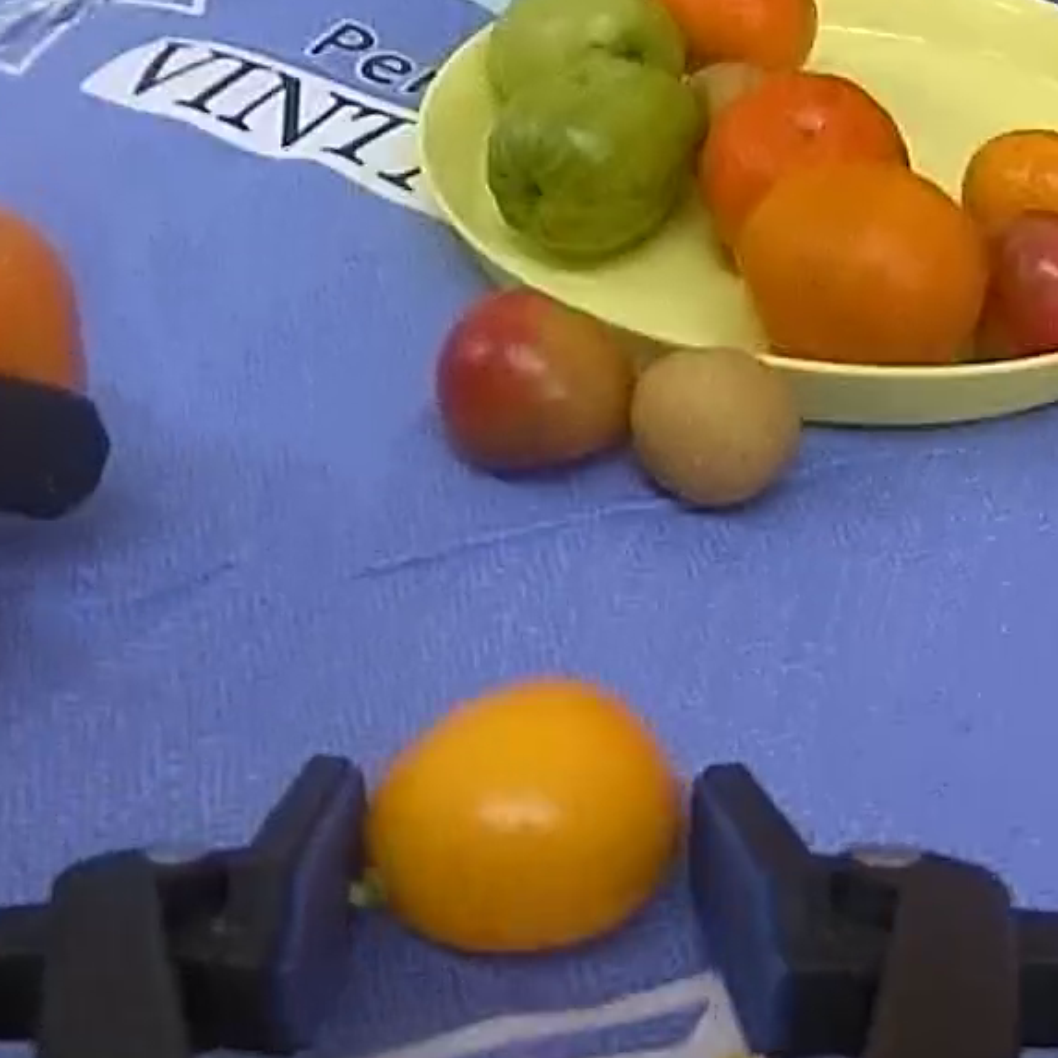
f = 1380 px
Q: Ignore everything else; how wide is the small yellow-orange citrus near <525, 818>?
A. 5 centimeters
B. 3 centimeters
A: B
